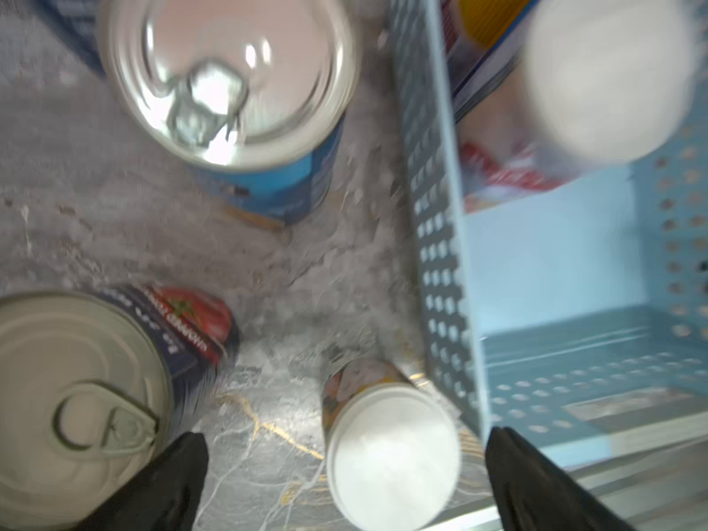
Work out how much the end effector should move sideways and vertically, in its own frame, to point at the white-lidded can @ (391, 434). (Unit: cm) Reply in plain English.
To line the gripper up with the white-lidded can @ (391, 434) in its own frame, it should move 2.1 centimeters to the right and 3.8 centimeters down.
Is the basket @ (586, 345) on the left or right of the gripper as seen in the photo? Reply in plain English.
To center on the basket @ (586, 345), the arm must translate right.
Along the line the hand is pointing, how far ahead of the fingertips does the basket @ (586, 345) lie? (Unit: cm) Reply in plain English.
Counting only the direction the gripper points, the basket @ (586, 345) is ahead of the jaw tips by 12.2 centimeters.
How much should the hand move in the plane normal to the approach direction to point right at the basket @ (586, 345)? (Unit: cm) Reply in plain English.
The alignment correction needed for the basket @ (586, 345) in the tool frame is 18.9 centimeters to the right and 6.7 centimeters down.
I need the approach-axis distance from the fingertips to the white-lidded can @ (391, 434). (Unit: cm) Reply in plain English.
To be level with the white-lidded can @ (391, 434), the gripper must still advance 2.9 centimeters.
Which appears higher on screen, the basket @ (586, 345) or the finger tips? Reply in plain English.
In the photo, the basket @ (586, 345) appears higher than the finger tips.
